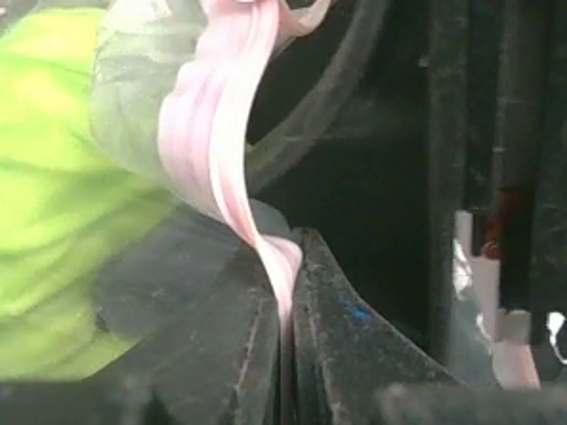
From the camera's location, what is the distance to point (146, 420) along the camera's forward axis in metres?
0.038

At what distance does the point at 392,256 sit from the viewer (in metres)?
0.150

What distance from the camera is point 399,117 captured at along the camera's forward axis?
0.134 metres

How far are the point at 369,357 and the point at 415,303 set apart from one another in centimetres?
6.9

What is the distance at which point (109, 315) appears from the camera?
0.572 feet

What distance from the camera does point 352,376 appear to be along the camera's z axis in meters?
0.081

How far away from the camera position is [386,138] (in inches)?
5.39

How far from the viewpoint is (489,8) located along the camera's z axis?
4.43 inches

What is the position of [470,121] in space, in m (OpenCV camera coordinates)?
(0.029, -0.014, 0.127)

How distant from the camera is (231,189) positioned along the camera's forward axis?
0.121m

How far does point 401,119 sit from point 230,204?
0.033 metres

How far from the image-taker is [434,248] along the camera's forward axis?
0.475ft

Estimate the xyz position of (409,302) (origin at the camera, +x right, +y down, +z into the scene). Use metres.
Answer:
(0.023, 0.016, 0.154)

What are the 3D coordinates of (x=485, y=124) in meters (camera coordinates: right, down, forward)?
(0.032, -0.014, 0.128)
